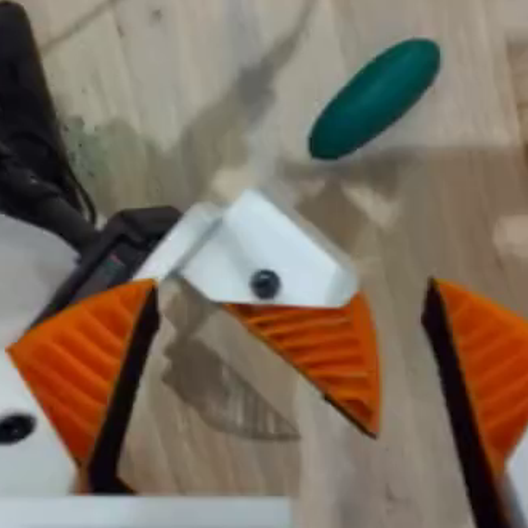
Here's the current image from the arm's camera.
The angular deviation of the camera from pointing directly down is 17 degrees.
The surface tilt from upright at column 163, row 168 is 90 degrees.
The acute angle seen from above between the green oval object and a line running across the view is 44 degrees.
